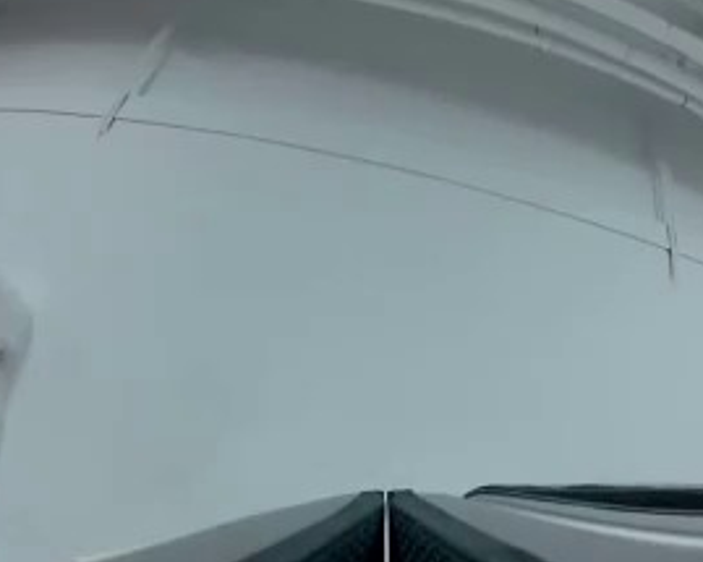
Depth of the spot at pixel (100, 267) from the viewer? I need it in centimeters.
132.4 cm from the camera.
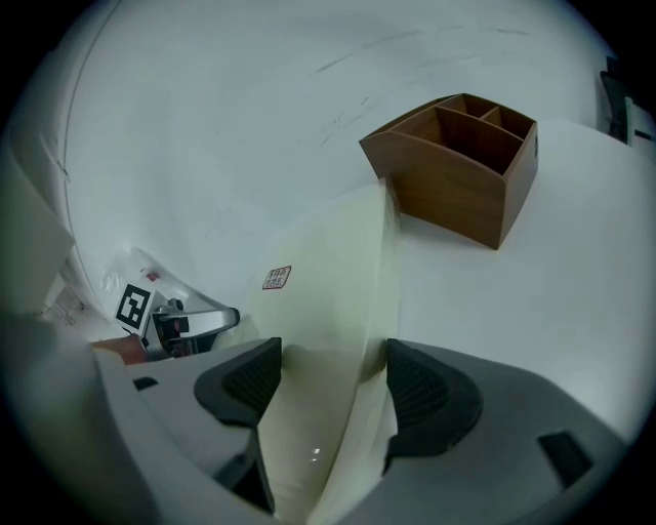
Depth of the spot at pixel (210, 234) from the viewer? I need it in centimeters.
53.7 cm from the camera.
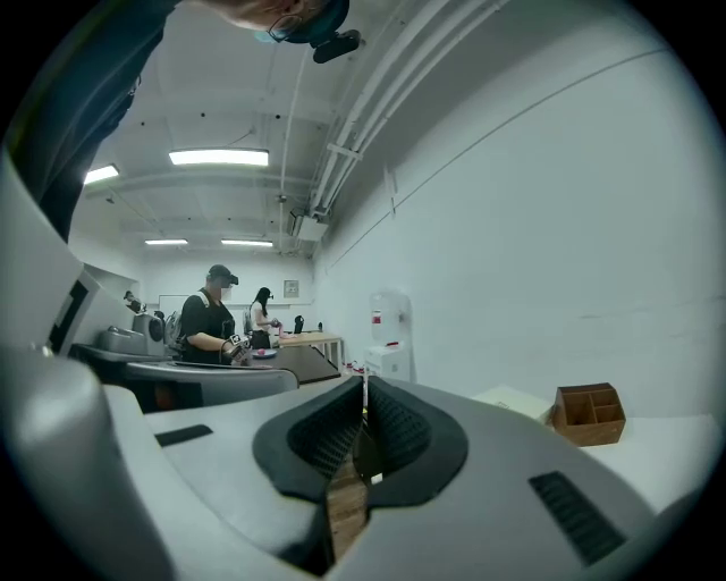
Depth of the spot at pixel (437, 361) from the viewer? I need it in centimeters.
112.6 cm from the camera.
